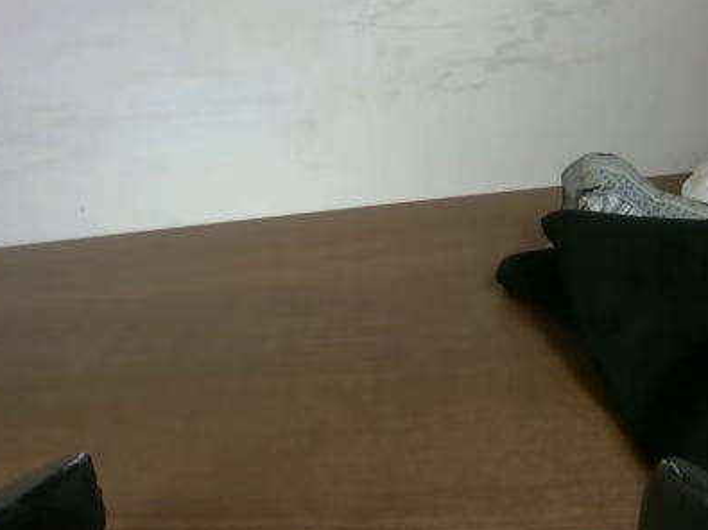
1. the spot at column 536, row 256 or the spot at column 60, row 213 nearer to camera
The spot at column 536, row 256
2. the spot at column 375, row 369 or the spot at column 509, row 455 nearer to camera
The spot at column 509, row 455
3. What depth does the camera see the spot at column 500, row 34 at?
About 0.545 meters
